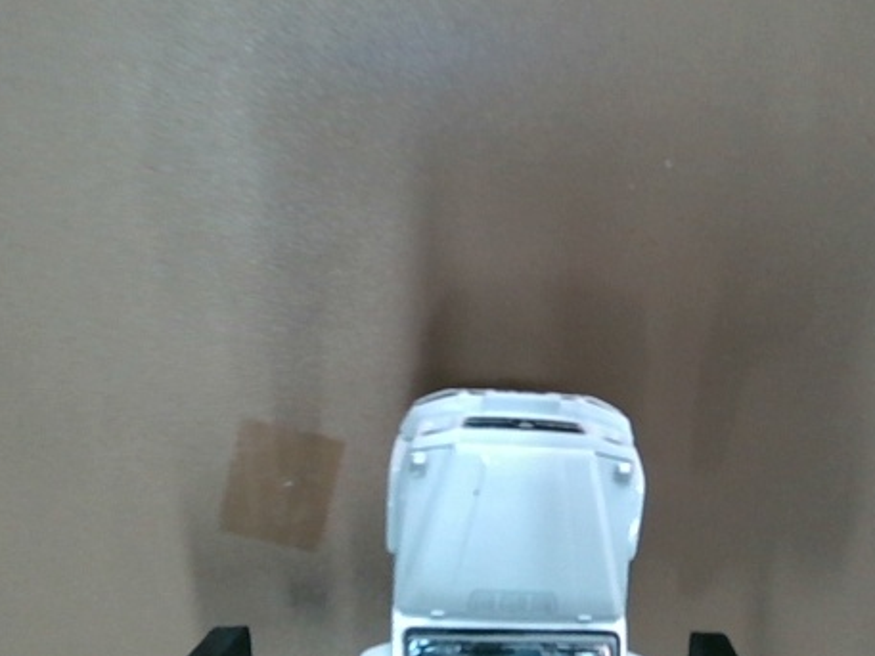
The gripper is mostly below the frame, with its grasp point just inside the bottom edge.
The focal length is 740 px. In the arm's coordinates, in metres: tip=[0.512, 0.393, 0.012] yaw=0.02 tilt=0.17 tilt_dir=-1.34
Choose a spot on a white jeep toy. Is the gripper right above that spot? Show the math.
White jeep toy: at (514, 484)
Where the gripper would land: (476, 651)
Gap right in the image ≈ 0.009 m
Gap up in the image ≈ 0.048 m
Image right, in the arm's axes = (cos(yaw), sin(yaw)) = (cos(0.02), sin(0.02)) = (1.000, 0.020)
Image up, in the arm's axes = (-sin(yaw), cos(yaw)) = (-0.020, 1.000)
Move = gap right × image right + gap up × image up = 0.009 × (1.000, 0.020) + 0.048 × (-0.020, 1.000) = (0.008, 0.048) m
New position = tip + move = (0.512, 0.393) + (0.008, 0.048) = (0.520, 0.441) m
Length of the move = √(0.008² + 0.048²) = 0.049 m
Lined up (within 0.02 m)? 0.049 ≥ 0.02, so no
